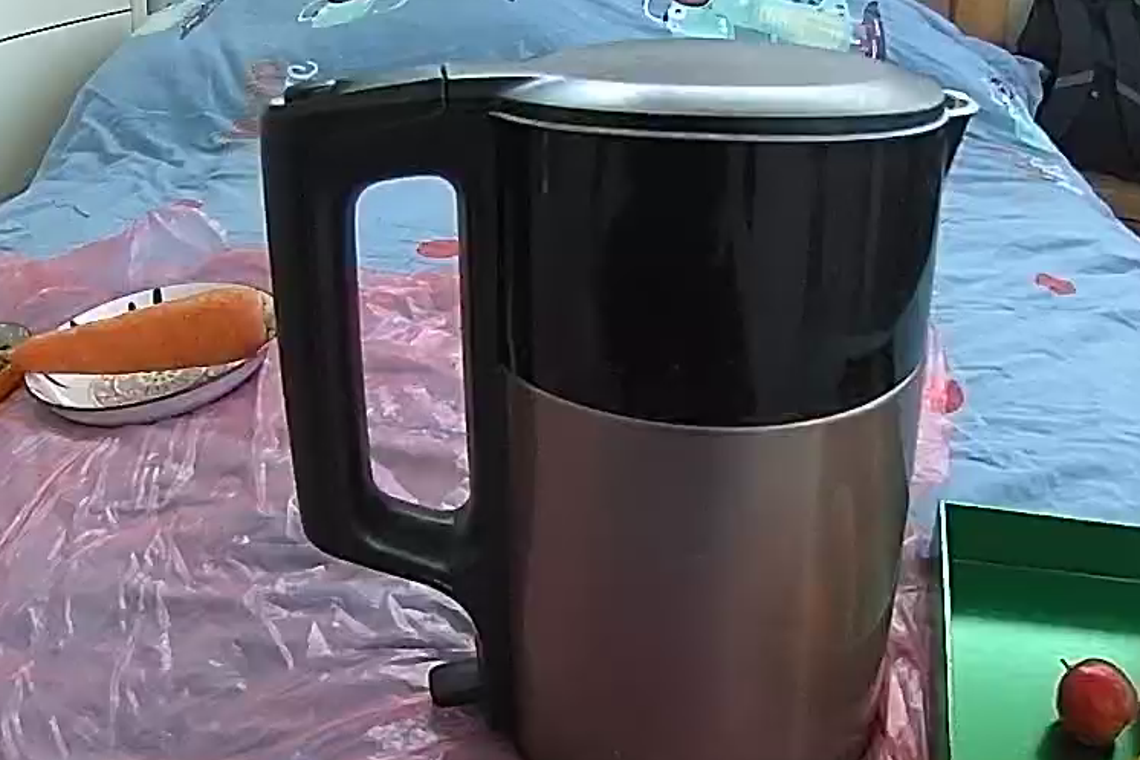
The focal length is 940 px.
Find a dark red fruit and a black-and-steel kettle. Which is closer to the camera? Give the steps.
Dark red fruit: at (1096, 695), depth ≈ 32.3 cm
Black-and-steel kettle: at (697, 231), depth ≈ 20.6 cm
Depths: 20.6 < 32.3
Closer: black-and-steel kettle
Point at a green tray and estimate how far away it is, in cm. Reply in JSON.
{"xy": [1036, 591], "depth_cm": 41.0}
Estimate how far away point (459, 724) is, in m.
0.340
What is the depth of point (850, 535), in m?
0.265
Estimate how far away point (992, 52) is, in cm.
147.2
